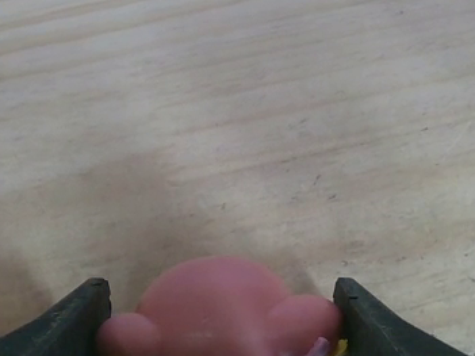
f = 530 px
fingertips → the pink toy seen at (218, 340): 35 mm
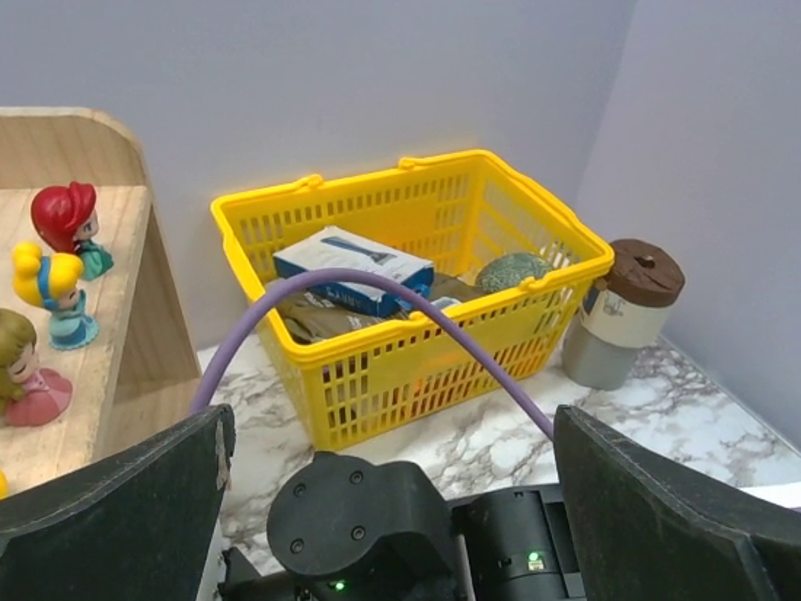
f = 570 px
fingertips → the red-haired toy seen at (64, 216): 267 mm
